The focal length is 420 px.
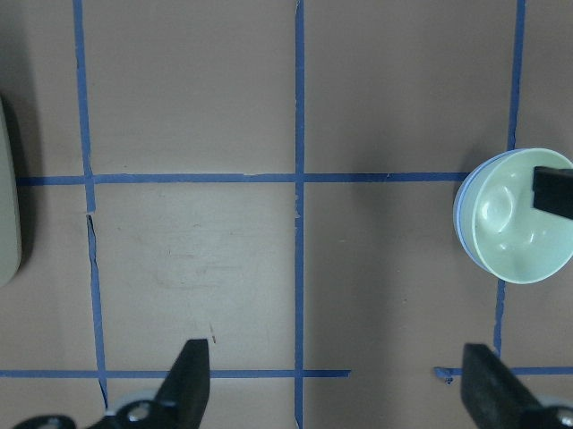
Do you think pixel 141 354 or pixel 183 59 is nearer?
pixel 183 59

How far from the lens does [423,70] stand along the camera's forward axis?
45.8 cm

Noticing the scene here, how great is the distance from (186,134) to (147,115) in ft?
0.16

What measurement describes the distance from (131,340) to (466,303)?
40.7 centimetres

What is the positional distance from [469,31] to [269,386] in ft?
1.55

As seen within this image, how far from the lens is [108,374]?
51.1cm

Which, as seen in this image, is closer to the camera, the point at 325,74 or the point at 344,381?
the point at 325,74

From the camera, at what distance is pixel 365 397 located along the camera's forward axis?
1.685 feet

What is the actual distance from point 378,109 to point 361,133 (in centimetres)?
3.2

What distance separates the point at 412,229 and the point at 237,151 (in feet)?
0.72

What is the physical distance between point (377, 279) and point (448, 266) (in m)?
0.09

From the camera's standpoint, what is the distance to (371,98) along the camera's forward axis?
1.517ft

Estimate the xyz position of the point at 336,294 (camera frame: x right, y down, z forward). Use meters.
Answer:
(0.056, 0.093, 0.495)

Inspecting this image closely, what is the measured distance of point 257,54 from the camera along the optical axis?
0.46 m

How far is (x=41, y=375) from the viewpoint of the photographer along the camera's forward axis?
1.677 ft

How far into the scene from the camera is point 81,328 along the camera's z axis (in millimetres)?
502

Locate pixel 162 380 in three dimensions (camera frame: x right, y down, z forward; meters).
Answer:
(-0.156, 0.203, 0.511)

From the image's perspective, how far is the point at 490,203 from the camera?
0.47 metres

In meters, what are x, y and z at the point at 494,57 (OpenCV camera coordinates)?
(0.227, -0.175, 0.456)

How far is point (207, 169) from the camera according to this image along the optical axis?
1.552ft

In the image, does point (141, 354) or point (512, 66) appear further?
point (141, 354)
